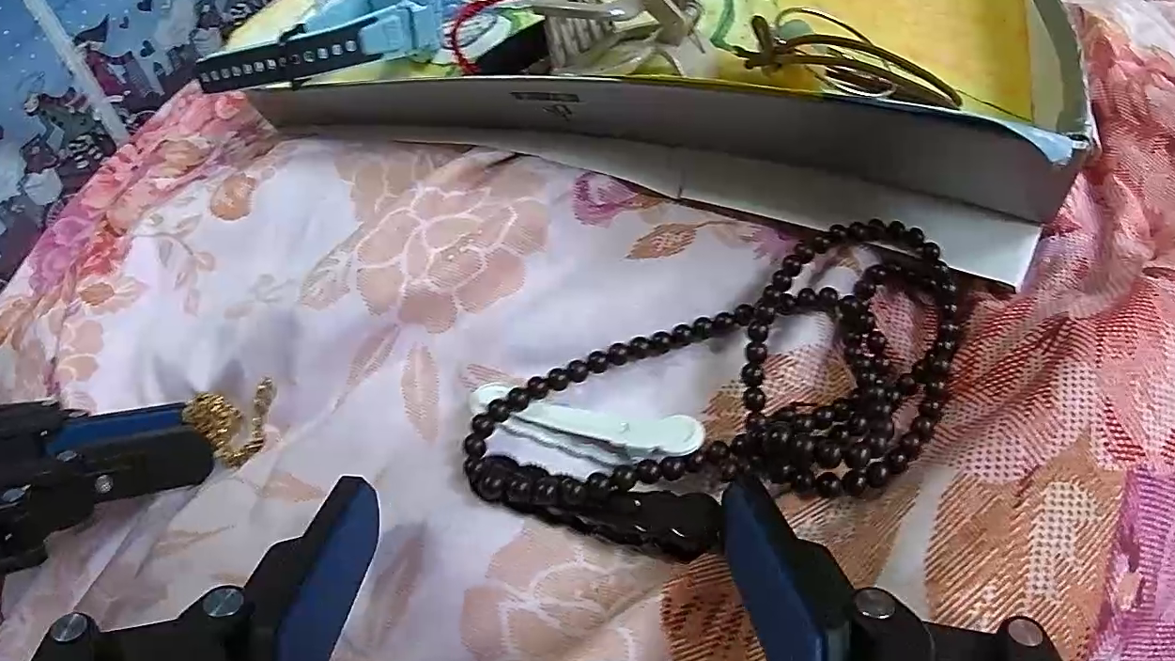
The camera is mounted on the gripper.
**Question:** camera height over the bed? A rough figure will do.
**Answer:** It's 12 cm up.

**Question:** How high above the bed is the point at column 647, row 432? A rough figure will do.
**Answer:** It's 0 cm up.

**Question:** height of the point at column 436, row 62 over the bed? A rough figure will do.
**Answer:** Its height is 2 cm.

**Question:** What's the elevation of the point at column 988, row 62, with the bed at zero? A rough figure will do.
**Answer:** It's 3 cm up.

